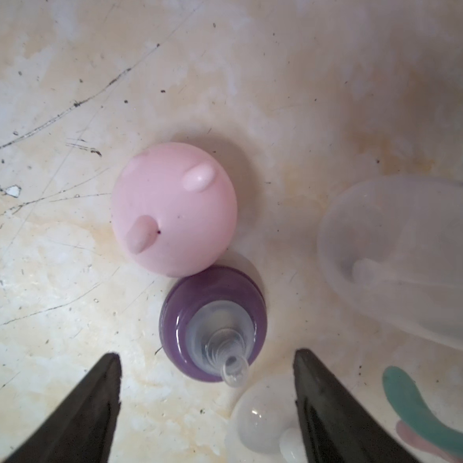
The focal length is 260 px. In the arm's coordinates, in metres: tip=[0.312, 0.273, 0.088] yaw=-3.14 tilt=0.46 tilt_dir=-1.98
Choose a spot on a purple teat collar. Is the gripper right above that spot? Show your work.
Purple teat collar: at (179, 319)
Spot straight below the gripper: (186, 316)
Gap right in the image: about -0.004 m
Gap up in the image: about -0.003 m
Image right, in the arm's axes = (cos(yaw), sin(yaw)) = (cos(-3.14), sin(-3.14)) = (-1.000, -0.002)
Image up, in the arm's axes = (-sin(yaw), cos(yaw)) = (0.002, -1.000)
Move = gap right * image right + gap up * image up = -0.004 * (-1.000, -0.002) + (-0.003) * (0.002, -1.000) = (0.004, 0.003) m
New position = tip + move = (0.312, 0.273) + (0.004, 0.003) = (0.316, 0.276) m
Length of the move = sqrt(0.004^2 + 0.003^2) = 0.005 m
Lined up (within 0.02 m)? 0.005 < 0.02, so yes
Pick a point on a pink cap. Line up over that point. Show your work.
Pink cap: at (171, 209)
Spot straight below the gripper: (186, 316)
Gap right in the image: about -0.011 m
Gap up in the image: about 0.055 m
Image right, in the arm's axes = (cos(yaw), sin(yaw)) = (cos(-3.14), sin(-3.14)) = (-1.000, -0.002)
Image up, in the arm's axes = (-sin(yaw), cos(yaw)) = (0.002, -1.000)
Move = gap right * image right + gap up * image up = -0.011 * (-1.000, -0.002) + 0.055 * (0.002, -1.000) = (0.011, -0.055) m
New position = tip + move = (0.312, 0.273) + (0.011, -0.055) = (0.323, 0.218) m
Length of the move = sqrt(0.011^2 + (-0.055)^2) = 0.056 m
Lined up to begin with (within 0.02 m)? 0.056 >= 0.02, so no
